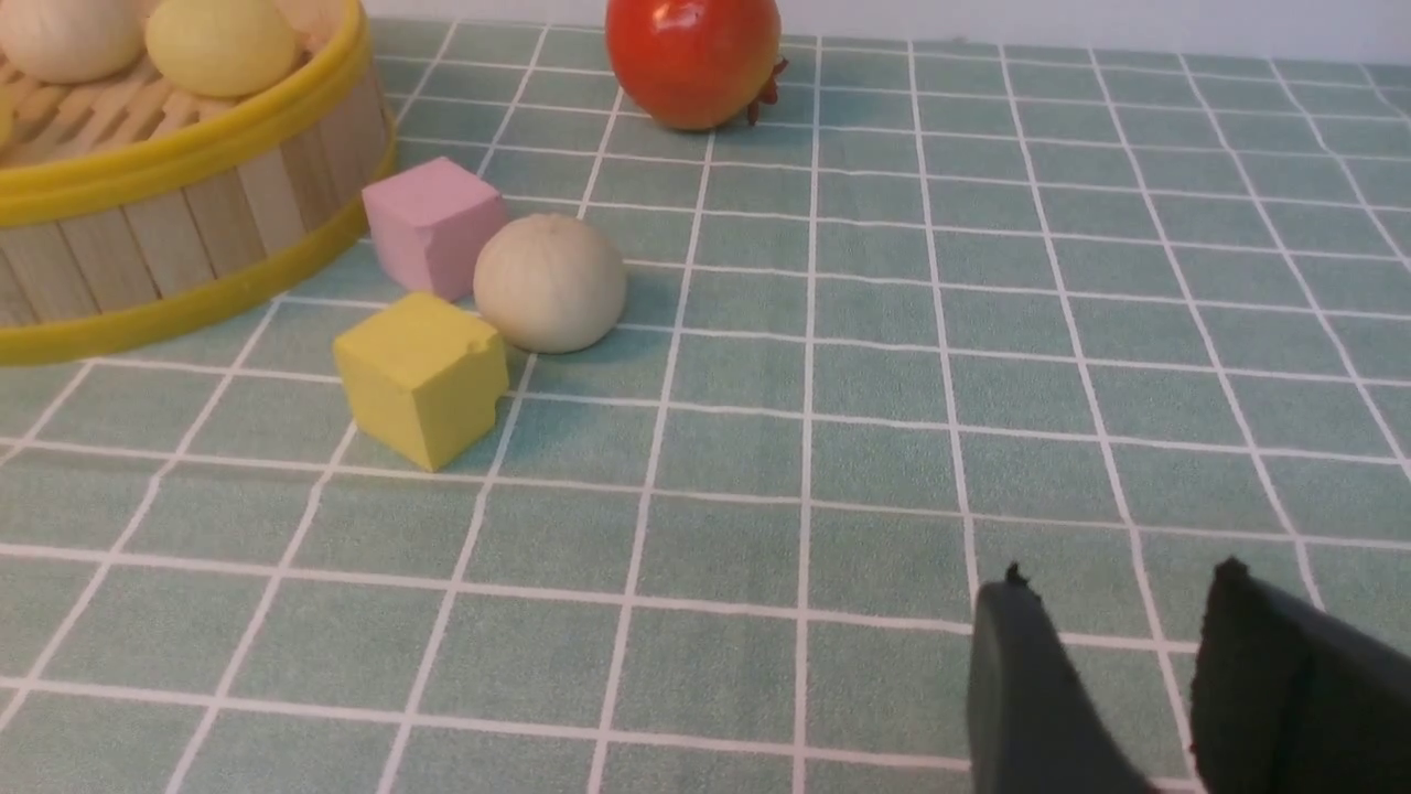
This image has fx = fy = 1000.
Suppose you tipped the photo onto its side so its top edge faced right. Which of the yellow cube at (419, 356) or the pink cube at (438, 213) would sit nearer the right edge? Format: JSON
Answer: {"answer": "the pink cube"}
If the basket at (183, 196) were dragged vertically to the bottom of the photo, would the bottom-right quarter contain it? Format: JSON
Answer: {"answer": "no"}
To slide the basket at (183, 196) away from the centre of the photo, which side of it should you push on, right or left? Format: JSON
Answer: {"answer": "right"}
